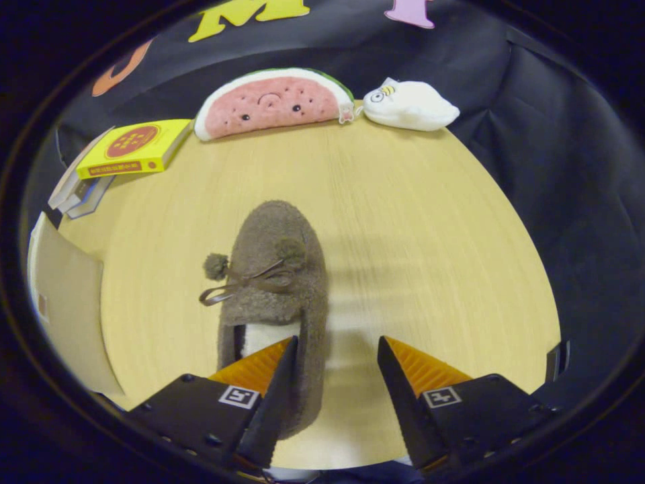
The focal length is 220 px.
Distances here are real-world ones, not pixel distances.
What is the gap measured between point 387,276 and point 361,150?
23.7cm

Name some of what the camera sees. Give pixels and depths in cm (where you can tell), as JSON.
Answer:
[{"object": "round wooden table", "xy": [434, 222], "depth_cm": 24.3}, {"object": "watermelon-slice plush", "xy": [272, 102], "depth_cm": 28.9}, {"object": "fuzzy brown slipper shoe", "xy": [277, 269]}, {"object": "pale flat panel", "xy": [68, 302]}, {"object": "white plush", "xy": [410, 105], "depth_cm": 28.8}, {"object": "yellow box", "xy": [135, 148]}]

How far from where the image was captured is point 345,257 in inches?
8.70

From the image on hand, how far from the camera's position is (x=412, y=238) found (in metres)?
0.231

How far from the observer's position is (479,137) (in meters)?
0.562

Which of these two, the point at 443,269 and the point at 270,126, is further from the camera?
the point at 270,126

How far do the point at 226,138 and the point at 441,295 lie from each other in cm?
45.7

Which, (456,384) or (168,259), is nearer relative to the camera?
(456,384)

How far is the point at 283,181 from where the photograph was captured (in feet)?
0.920

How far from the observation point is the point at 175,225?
0.244 m

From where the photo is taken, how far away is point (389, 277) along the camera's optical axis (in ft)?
0.685

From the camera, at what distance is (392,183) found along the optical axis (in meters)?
0.278

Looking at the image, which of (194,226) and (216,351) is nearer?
(216,351)

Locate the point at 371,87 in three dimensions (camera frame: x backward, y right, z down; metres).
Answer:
(-0.504, 0.137, -0.569)

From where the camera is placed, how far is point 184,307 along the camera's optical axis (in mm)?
185

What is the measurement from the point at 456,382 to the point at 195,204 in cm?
34.1

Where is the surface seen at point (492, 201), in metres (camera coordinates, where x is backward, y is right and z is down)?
(-0.265, 0.271, -0.079)

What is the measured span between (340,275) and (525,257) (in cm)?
27.7
